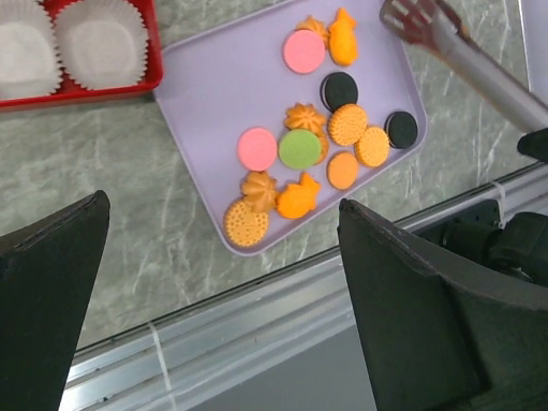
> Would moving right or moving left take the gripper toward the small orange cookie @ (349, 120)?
right
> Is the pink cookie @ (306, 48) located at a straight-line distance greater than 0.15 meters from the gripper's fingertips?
yep
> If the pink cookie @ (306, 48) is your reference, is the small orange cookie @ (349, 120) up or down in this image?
down
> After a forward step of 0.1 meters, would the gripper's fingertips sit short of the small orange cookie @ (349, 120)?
yep
